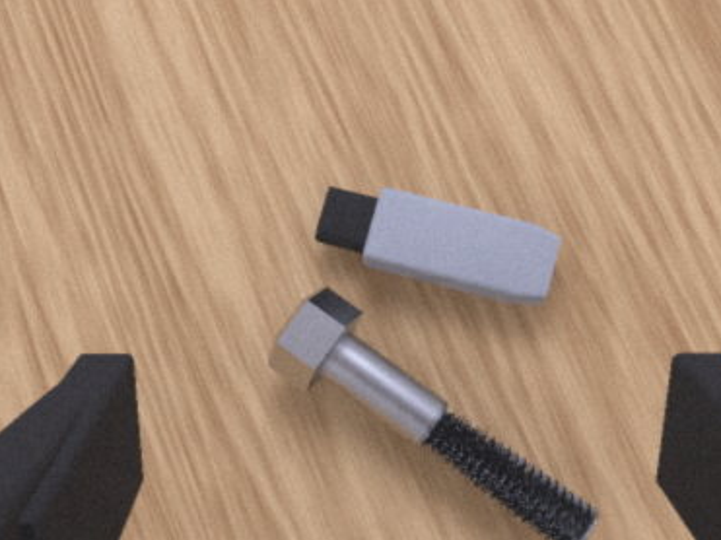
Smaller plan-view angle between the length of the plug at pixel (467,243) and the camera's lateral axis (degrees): 16°
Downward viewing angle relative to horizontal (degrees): 79°
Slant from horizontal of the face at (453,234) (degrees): 0°
